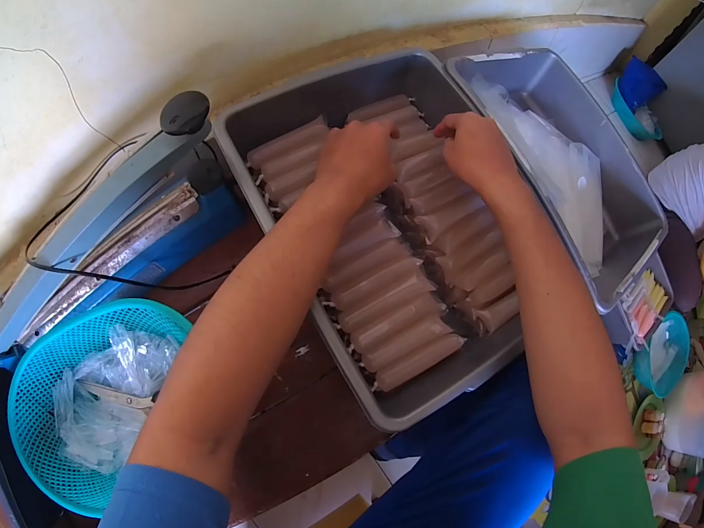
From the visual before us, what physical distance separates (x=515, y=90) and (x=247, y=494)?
0.80 m

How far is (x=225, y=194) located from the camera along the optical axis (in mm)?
386

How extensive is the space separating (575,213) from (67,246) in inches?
26.44

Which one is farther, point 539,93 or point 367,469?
point 367,469

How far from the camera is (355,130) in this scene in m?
0.35

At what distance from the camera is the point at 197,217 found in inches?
15.04

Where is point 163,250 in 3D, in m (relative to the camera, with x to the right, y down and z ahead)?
(-0.219, -0.020, 0.378)

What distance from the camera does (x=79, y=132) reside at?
310 millimetres

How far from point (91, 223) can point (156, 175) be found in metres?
0.08

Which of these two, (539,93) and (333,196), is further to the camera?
(539,93)

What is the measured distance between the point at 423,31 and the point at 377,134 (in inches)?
14.03

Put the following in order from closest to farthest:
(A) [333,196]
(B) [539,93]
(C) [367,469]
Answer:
1. (A) [333,196]
2. (B) [539,93]
3. (C) [367,469]

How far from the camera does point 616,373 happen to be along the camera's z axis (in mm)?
220

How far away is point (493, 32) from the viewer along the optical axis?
587 mm

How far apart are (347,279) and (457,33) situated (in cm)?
53.8

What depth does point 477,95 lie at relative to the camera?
0.40 metres

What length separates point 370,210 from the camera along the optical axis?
412mm

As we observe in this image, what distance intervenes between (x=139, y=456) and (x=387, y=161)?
338mm

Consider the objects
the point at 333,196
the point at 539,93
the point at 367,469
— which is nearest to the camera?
the point at 333,196

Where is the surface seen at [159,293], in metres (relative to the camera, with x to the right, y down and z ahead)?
(-0.248, 0.034, 0.412)

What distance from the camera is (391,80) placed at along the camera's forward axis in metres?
0.45

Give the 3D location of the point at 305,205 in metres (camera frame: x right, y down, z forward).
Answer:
(-0.040, -0.051, 0.307)
